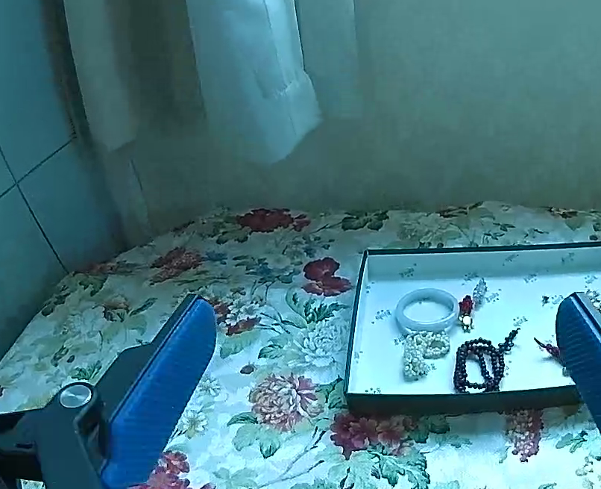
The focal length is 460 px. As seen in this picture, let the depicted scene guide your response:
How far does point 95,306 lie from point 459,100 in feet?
1.99

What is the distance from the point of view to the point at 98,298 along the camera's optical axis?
23.46 inches

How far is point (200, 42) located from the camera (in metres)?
0.47

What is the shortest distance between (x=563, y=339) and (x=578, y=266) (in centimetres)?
47.5

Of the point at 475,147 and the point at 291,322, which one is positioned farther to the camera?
the point at 475,147

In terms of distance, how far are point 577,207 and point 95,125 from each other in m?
0.81

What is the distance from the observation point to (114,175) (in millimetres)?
850

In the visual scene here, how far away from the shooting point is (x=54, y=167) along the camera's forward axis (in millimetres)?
707

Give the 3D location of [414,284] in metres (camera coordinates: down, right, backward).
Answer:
(0.049, 0.134, -0.535)

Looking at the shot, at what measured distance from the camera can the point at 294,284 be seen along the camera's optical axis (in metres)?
0.59

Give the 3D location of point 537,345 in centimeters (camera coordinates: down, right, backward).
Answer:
(11.1, 23.6, -41.9)

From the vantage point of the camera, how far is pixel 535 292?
0.48 meters

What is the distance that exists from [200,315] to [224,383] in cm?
36.7

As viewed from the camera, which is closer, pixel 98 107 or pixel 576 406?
pixel 576 406

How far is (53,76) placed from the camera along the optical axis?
2.201 feet

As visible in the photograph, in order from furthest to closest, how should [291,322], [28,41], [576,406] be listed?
[28,41] → [291,322] → [576,406]

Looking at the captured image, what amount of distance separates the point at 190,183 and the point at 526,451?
698 mm

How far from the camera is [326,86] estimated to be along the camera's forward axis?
0.58 meters

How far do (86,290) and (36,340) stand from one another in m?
0.11

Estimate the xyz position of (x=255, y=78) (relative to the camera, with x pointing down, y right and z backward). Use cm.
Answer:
(-18.1, -5.4, -48.6)

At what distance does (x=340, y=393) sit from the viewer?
429 millimetres

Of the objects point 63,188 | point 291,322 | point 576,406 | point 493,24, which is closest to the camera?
point 576,406

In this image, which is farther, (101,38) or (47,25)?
(47,25)
